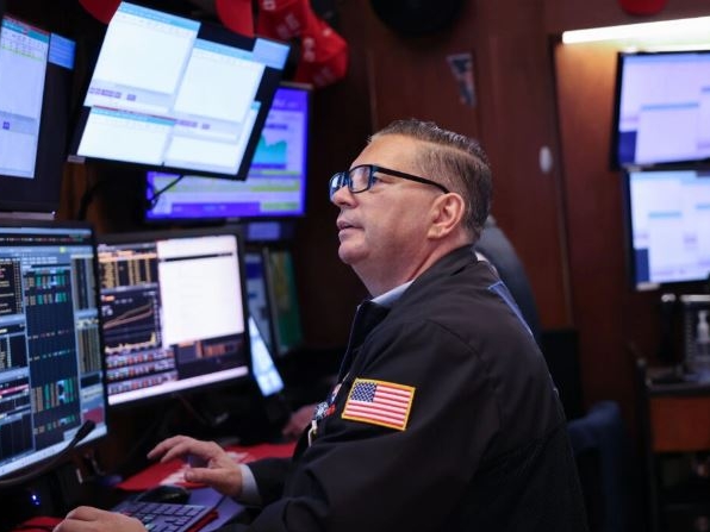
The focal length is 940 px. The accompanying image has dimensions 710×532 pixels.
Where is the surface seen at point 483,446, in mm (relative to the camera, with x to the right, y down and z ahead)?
(176, 248, 1285)

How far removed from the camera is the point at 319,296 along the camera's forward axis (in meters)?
3.76

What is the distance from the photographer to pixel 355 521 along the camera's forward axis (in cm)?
121

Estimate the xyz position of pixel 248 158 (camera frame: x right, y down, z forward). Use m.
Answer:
(-0.29, -0.29, 2.53)

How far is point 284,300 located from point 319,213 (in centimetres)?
44

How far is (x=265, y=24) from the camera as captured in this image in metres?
2.90

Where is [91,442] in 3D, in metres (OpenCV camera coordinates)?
(-0.50, 0.34, 1.81)

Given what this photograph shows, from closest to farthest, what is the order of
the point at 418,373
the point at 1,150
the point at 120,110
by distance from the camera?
the point at 418,373 < the point at 1,150 < the point at 120,110

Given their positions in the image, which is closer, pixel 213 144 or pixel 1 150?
pixel 1 150

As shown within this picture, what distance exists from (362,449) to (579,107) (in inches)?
105

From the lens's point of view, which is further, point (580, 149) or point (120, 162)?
point (580, 149)

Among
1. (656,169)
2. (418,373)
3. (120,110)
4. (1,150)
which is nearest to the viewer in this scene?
(418,373)

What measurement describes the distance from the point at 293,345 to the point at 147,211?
1.08 meters

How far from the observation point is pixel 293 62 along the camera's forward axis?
3.34m

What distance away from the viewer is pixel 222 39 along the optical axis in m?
2.30

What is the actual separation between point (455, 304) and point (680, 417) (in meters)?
1.93

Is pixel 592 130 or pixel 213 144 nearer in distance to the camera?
pixel 213 144

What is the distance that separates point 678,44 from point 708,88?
0.22 meters

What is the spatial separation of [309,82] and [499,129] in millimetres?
732

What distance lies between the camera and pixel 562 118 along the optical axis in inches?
142

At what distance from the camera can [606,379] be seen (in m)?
3.63

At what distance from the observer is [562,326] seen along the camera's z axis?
358 centimetres

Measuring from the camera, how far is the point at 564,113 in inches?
142
